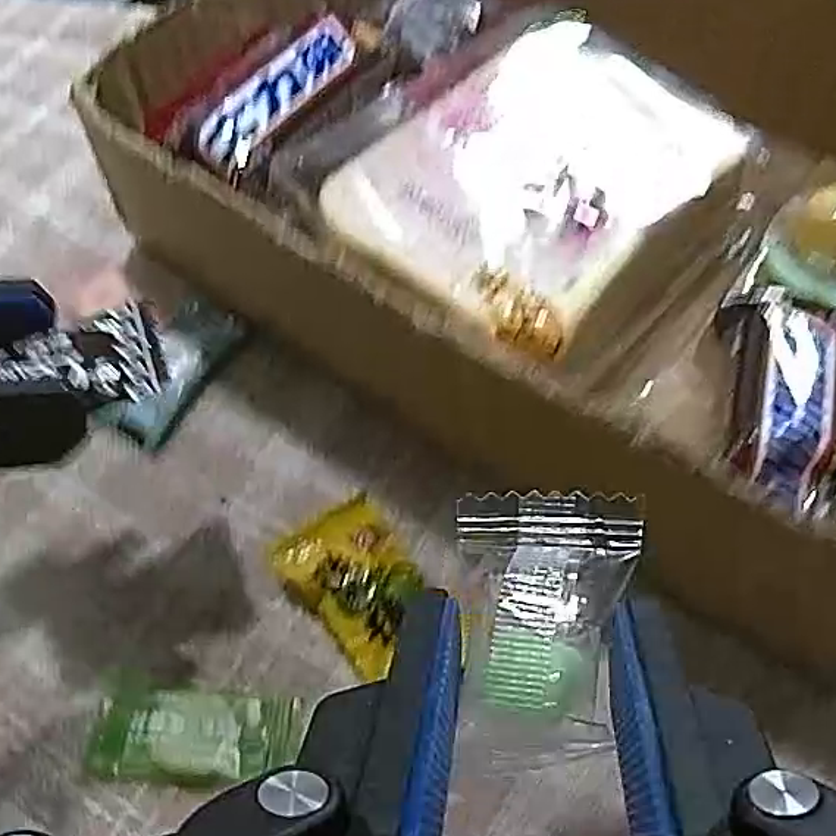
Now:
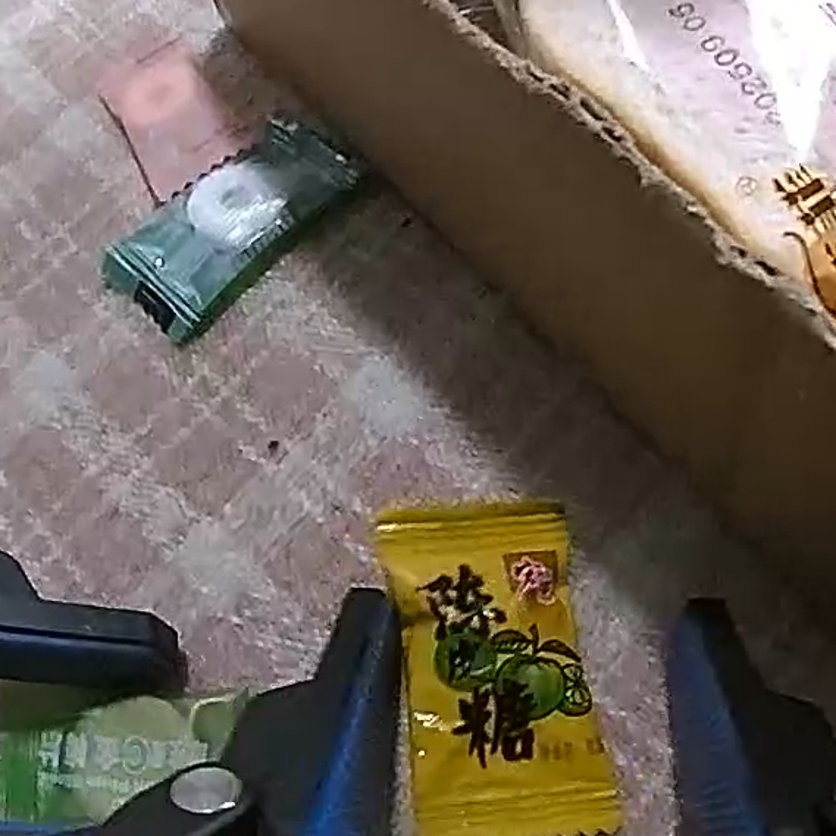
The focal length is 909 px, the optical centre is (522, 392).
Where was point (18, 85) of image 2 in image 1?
out of view
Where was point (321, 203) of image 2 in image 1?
[223, 351]
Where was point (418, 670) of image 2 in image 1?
[331, 618]
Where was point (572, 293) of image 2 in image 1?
[374, 368]
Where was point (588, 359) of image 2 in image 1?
[398, 408]
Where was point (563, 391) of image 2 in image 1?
[392, 434]
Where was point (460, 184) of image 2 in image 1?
[303, 320]
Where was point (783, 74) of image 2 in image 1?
[476, 213]
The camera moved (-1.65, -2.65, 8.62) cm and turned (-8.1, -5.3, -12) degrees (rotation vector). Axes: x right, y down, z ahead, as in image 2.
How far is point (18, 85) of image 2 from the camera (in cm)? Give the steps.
In image 1: out of view, so can't triangulate
Estimated depth ≈ 17.9 cm
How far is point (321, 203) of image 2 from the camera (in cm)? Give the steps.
In image 1: (223, 351)
Lens distortion: too large to triangulate
Estimated depth ≈ 15.7 cm
